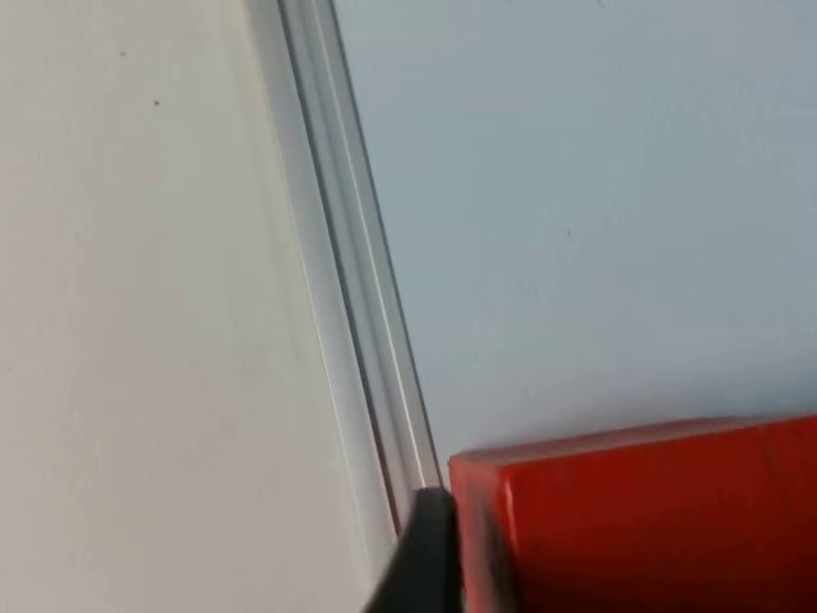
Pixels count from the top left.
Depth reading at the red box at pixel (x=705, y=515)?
10.7 cm.

